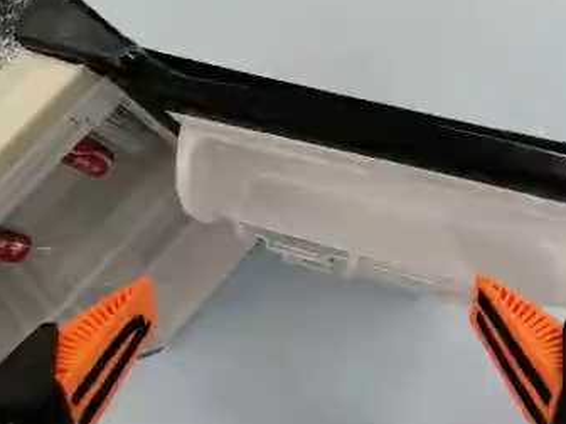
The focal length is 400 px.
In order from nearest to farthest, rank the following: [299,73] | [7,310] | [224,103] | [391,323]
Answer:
[224,103], [7,310], [391,323], [299,73]

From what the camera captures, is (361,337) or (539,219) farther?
(361,337)

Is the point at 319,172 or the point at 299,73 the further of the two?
the point at 299,73

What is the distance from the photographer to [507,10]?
3.597 feet

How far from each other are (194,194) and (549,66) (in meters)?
1.14

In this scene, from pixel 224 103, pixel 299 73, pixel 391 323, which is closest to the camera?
pixel 224 103

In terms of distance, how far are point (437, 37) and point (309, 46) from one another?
1.210 feet

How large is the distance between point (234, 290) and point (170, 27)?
0.83 metres

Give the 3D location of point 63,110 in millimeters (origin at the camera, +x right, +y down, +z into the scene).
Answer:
(-163, -76, 309)

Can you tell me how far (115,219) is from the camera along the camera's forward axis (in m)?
0.71

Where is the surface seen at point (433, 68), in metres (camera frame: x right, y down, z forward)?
(0.426, -0.404, 1.095)

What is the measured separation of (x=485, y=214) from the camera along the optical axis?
318mm

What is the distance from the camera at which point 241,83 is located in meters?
0.29

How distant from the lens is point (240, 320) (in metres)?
1.05

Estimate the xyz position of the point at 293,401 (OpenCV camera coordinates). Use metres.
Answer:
(0.030, 0.459, 0.991)

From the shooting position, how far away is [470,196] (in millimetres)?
290

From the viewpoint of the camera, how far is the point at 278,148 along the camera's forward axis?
12.03 inches

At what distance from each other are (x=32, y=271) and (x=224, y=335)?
0.49m

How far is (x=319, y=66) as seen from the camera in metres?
1.15

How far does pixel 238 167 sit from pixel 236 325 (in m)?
0.76

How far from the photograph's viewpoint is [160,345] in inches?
40.69

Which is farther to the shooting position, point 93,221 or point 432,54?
point 432,54

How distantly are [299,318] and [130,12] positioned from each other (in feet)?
3.52
